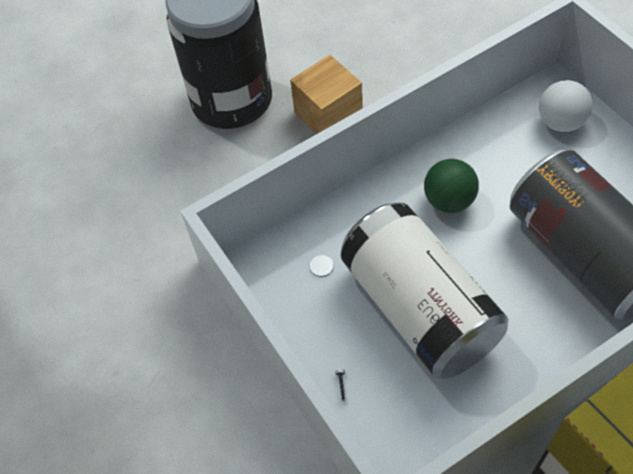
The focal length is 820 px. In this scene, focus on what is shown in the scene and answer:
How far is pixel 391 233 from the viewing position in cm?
59.3

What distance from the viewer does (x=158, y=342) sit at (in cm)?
63.5

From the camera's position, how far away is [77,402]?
24.13 inches

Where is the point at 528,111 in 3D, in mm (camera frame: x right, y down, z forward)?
(186, -110, 727)

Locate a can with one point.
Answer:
[423, 290]

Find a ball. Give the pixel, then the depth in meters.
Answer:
[565,105], 0.680 meters

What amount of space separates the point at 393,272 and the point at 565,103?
22.3 centimetres

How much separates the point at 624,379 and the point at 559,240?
0.655 feet

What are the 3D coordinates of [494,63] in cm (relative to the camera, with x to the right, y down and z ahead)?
(14.8, -14.5, 69.4)

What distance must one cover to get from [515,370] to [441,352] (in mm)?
79

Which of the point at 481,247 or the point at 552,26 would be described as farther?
the point at 552,26

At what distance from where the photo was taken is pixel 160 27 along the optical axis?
0.814 meters

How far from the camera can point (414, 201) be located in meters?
0.685

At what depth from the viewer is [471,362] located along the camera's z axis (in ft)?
1.947

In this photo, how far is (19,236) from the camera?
2.278ft

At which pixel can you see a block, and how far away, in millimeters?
(326, 94), 698 millimeters

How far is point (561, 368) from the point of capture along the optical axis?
0.602 metres

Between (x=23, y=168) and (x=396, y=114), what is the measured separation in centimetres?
33.7
